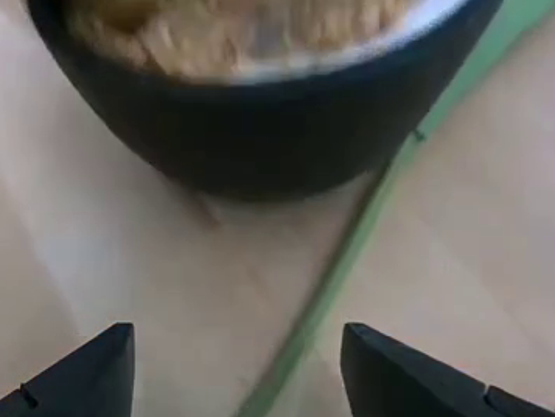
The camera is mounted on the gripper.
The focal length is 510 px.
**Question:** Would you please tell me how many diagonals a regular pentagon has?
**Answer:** Five diagonals

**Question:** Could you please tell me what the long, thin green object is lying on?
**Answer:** A pale surface

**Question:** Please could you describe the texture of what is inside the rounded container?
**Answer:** The contents look lumpy and uneven.

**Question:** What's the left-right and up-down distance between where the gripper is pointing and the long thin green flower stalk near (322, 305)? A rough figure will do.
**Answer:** Right by 2 centimetres and up by 0 centimetres.

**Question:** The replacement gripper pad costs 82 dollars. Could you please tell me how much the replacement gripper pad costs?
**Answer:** 82 dollars

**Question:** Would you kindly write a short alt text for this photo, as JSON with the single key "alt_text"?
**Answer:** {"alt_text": "A dark, rounded container with light brown contents beside a long green strip on a pale surface, with two dark gripper tips in the foreground."}

